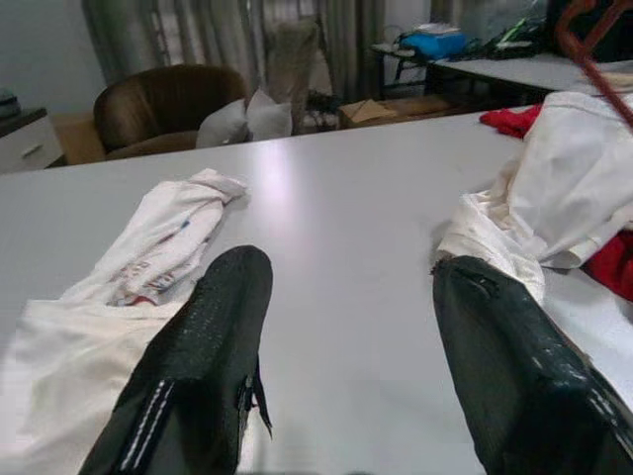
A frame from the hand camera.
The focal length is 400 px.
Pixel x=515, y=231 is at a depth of 33.9 centimetres.
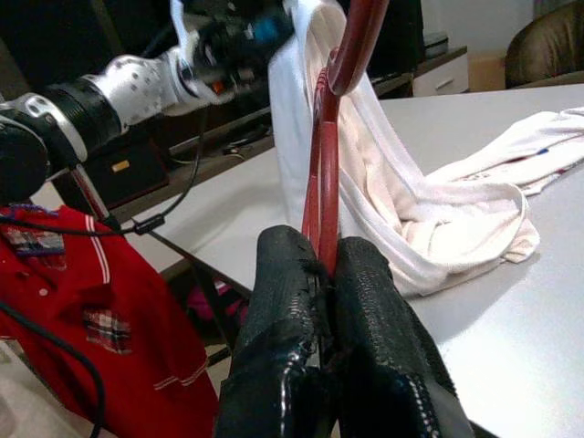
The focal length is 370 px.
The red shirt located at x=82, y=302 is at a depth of 49.4 centimetres.
